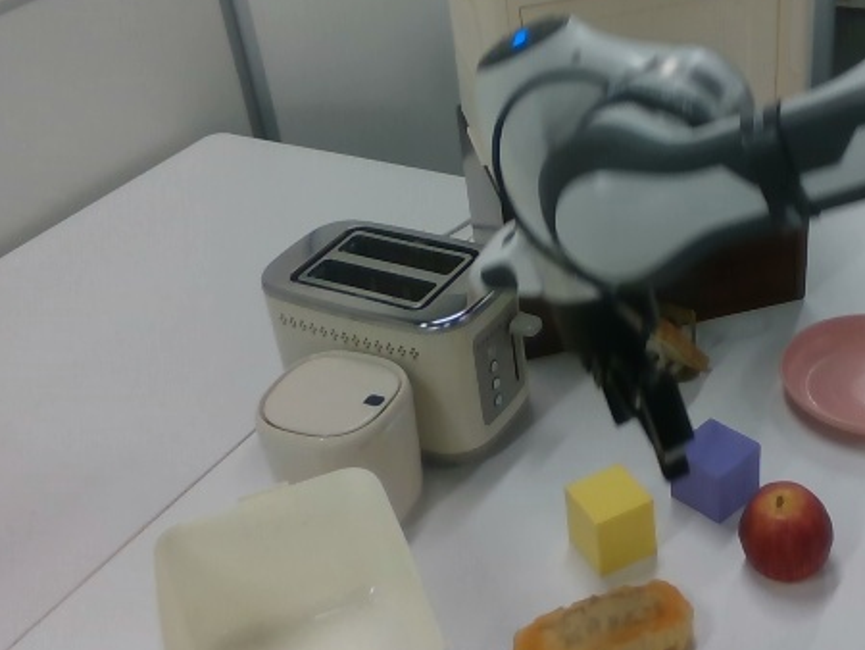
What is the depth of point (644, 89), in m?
0.705
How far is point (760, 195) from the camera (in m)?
0.635
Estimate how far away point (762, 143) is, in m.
0.621
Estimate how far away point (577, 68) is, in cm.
74.4
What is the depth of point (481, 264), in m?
0.849
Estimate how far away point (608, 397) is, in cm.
95.2
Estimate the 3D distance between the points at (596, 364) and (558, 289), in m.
0.098
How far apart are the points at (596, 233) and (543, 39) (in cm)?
15.1
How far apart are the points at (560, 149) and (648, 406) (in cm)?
23.3
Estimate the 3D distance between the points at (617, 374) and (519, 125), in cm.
21.5
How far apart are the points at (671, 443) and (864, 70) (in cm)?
33.3
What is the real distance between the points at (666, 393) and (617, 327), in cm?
5.7
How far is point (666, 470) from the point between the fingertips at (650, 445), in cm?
5.1
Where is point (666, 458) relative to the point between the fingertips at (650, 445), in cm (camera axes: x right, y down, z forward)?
0.6, 0.2, -5.9
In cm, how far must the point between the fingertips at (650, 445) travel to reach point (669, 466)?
6.0
